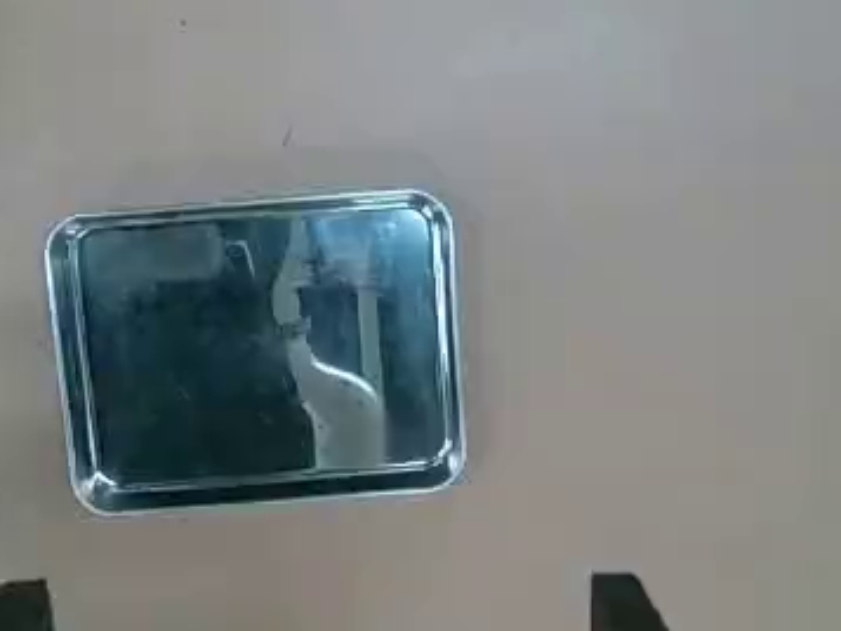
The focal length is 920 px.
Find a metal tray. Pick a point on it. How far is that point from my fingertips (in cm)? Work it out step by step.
Where the fingertips would meet: at (330, 582), depth ≈ 15.6 cm
Metal tray: at (257, 347), depth ≈ 61.3 cm
Ahead = object depth − fingertip depth = 61.3 − 15.6 = 45.7 cm
Right of the fingertips ≈ -7.3 cm
Down from the fingertips ≈ 0.2 cm
Total distance = √(ahead² + right² + down²) = √(45.7² + (-7.3)² + 0.2²) = 46.3 cm
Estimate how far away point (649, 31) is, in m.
0.60
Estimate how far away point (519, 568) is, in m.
0.64
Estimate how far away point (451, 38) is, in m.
0.60
